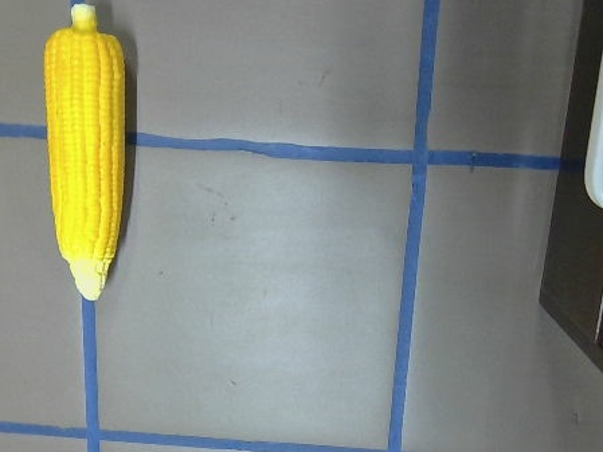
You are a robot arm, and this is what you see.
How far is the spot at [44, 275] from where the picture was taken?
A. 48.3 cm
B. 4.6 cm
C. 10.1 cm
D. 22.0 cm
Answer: A. 48.3 cm
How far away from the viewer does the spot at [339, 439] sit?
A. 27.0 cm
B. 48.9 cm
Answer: B. 48.9 cm
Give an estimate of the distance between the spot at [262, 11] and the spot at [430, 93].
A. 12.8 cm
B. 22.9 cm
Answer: A. 12.8 cm
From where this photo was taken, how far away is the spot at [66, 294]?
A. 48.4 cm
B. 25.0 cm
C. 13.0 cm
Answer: A. 48.4 cm
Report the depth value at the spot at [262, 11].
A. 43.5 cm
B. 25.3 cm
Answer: A. 43.5 cm
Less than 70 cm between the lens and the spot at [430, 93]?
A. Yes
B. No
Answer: A. Yes
